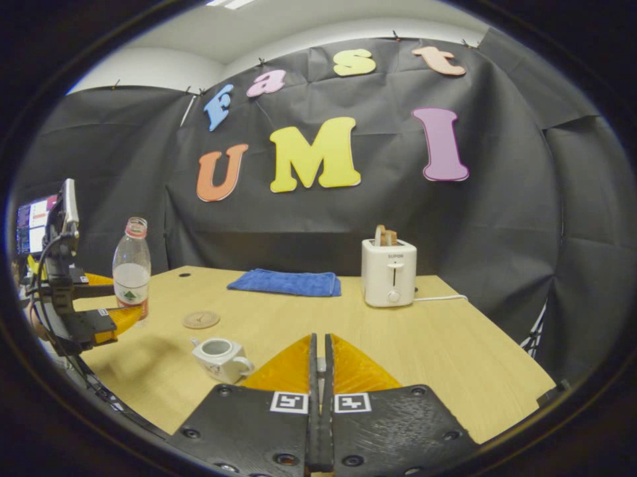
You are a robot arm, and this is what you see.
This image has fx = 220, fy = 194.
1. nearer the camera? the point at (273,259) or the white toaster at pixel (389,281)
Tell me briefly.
That's the white toaster at pixel (389,281).
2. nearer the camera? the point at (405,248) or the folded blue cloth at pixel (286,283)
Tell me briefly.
That's the point at (405,248).
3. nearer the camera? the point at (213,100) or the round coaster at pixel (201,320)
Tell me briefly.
That's the round coaster at pixel (201,320).
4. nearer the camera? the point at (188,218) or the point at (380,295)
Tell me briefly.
That's the point at (380,295).
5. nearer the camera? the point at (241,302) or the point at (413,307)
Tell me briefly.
That's the point at (413,307).
